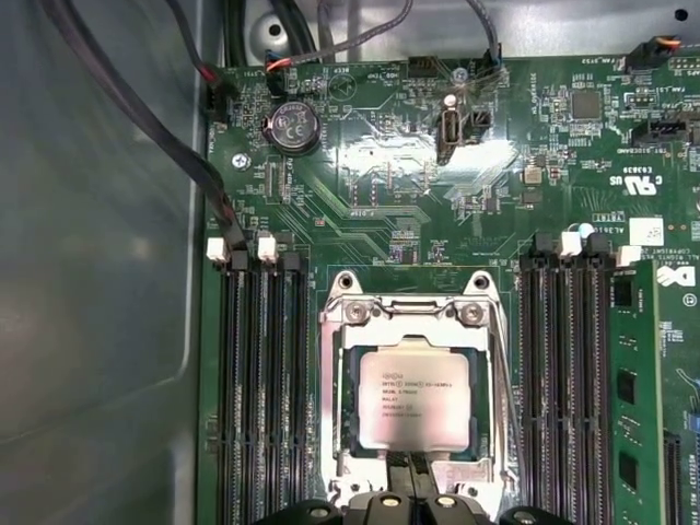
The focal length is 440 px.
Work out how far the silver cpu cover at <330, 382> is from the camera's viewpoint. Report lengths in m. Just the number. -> 0.179
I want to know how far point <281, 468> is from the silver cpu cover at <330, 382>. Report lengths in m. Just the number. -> 0.041
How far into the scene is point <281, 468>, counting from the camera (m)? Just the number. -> 0.178
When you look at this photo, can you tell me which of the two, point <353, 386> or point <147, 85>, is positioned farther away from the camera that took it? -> point <353, 386>
